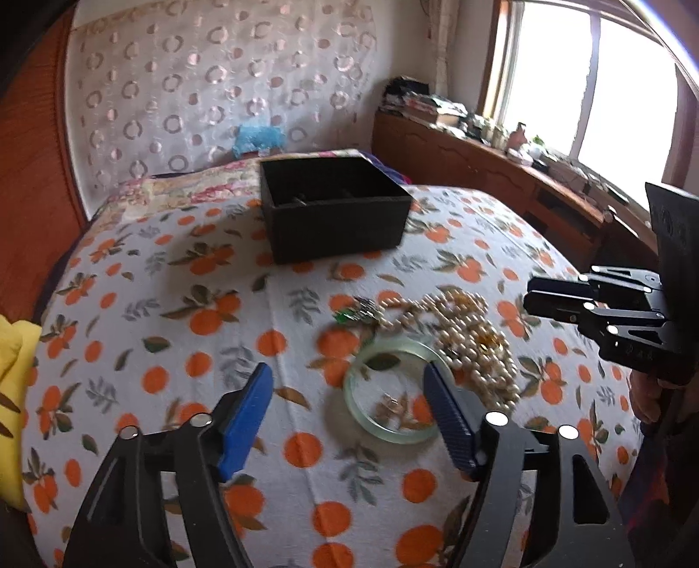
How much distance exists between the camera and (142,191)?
903mm

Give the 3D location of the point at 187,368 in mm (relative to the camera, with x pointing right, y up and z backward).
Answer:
(-106, -46, -149)

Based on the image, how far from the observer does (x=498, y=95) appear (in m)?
1.332

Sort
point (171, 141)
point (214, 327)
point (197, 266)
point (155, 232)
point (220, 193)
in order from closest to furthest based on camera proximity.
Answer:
point (214, 327) < point (197, 266) < point (155, 232) < point (220, 193) < point (171, 141)

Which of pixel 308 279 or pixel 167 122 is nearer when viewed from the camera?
pixel 308 279

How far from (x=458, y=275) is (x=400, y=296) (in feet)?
0.245

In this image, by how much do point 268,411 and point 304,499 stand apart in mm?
55

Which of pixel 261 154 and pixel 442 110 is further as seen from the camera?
pixel 261 154

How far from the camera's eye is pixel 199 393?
139 millimetres

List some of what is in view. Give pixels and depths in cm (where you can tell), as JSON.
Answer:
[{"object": "orange-print sheet", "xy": [175, 315], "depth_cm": 17.6}, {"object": "yellow plush toy", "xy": [13, 350]}, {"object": "pale green bangle", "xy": [357, 413]}, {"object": "small earring", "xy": [391, 404], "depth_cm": 14.7}, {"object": "green brooch", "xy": [350, 315], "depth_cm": 19.0}, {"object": "black box", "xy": [337, 214], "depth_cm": 21.0}]

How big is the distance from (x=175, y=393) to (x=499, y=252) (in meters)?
0.355

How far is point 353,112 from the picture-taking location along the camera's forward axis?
1810 mm

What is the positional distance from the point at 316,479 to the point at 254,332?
4.12 inches

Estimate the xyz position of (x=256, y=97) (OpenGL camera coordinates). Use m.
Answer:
(-0.673, 1.456, -1.476)

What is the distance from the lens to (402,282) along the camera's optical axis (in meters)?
0.230

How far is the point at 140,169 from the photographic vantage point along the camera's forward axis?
1371 millimetres

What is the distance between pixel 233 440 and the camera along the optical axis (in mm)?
67

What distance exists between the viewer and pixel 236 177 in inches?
42.71
